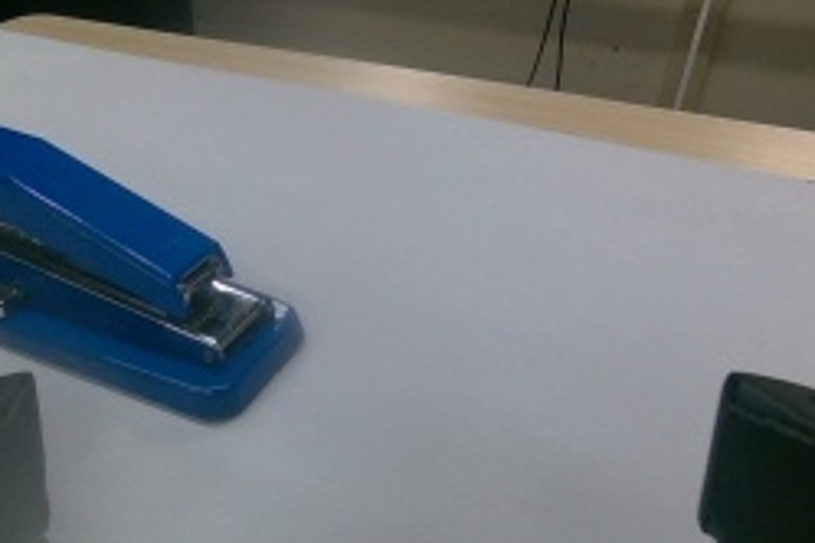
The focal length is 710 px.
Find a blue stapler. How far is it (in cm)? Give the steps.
Pixel: (80, 276)
Opposite edges: (56, 360), (128, 192)
Apparent span = √((128 - 56)² + (360 - 192)²) = 183 px
Real span ≈ 5.6 cm
Depth = focal length · real span / apparent span = 710 · 5.6 / 183 = 21.7 cm
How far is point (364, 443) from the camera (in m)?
0.19
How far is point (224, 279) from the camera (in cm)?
21.5
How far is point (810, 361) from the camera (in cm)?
20.7
